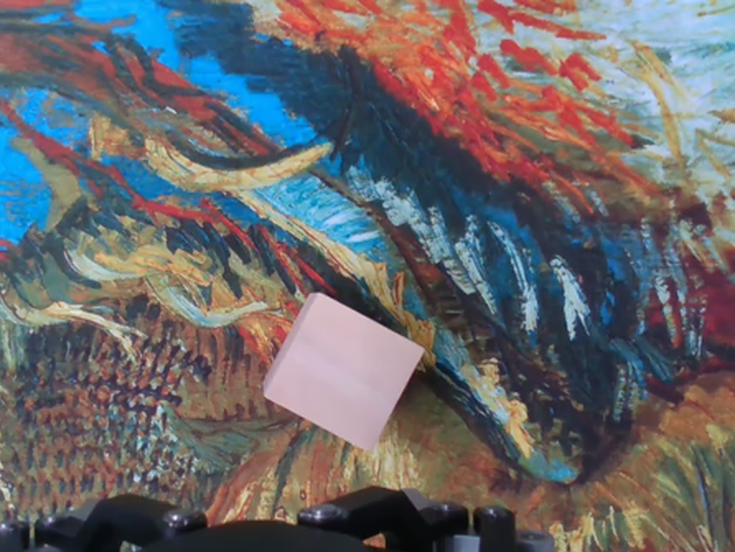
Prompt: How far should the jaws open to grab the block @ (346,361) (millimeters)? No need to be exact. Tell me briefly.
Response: Measured across, the block @ (346,361) comes to 61mm.

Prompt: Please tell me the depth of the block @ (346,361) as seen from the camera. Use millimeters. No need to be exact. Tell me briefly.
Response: The camera's distance to the block @ (346,361) comes out to 361mm.

